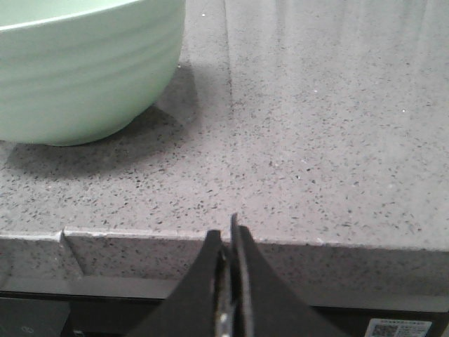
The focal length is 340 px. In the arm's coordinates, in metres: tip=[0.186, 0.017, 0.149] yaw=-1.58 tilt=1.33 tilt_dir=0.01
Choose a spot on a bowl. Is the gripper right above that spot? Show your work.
Bowl: pixel (78, 76)
Spot straight below the gripper: (240, 322)
Gap right in the picture: about -0.076 m
Gap up in the picture: about 0.097 m
Picture right, in the arm's axes = (cos(yaw), sin(yaw)) = (cos(-1.58), sin(-1.58)) = (-0.009, -1.000)
Picture up, in the arm's axes = (-sin(yaw), cos(yaw)) = (1.000, -0.009)
Move = gap right * picture right + gap up * picture up = -0.076 * (-0.009, -1.000) + 0.097 * (1.000, -0.009) = (0.098, 0.075) m
New position = tip + move = (0.186, 0.017) + (0.098, 0.075) = (0.284, 0.092) m
Distance to move = sqrt(0.098^2 + 0.075^2) = 0.123 m
Lined up (within 0.02 m)? 0.123 >= 0.02, so no
